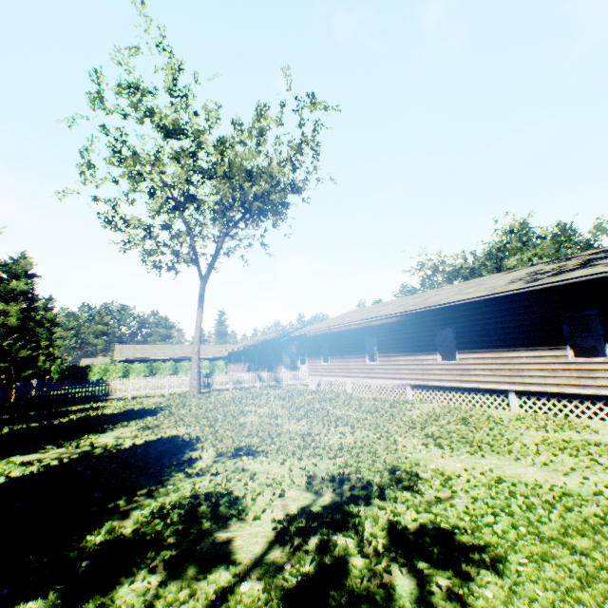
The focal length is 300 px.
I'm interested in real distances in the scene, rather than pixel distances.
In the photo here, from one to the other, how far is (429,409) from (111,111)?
83.9 feet

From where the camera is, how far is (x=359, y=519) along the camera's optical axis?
427cm

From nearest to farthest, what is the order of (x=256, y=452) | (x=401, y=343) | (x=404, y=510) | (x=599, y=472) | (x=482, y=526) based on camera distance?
(x=482, y=526) < (x=404, y=510) < (x=599, y=472) < (x=256, y=452) < (x=401, y=343)

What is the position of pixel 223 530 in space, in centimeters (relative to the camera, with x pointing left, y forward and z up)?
(108, 409, -305)

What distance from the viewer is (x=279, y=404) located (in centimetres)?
1566

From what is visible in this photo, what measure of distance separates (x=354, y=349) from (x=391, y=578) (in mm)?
16678

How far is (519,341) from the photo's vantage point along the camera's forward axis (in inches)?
452

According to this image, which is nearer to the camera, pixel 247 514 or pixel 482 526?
pixel 482 526

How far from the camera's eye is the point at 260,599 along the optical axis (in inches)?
113

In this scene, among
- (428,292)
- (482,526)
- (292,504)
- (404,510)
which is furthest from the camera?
(428,292)

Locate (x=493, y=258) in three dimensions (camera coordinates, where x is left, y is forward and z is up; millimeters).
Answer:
(-23496, 37688, 5594)

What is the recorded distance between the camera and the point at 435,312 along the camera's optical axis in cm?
1468

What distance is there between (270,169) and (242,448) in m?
17.6

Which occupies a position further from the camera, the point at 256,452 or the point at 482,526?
the point at 256,452

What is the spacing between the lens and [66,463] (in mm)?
7062

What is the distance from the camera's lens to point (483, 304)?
12734 mm

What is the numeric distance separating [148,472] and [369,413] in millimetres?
8208

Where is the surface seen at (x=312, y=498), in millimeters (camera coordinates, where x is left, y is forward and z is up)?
(-132, 4977, -3180)

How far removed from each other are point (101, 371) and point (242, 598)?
4850cm

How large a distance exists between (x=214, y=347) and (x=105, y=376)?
18.5 m

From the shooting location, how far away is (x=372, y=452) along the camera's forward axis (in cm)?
717

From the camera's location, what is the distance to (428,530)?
152 inches
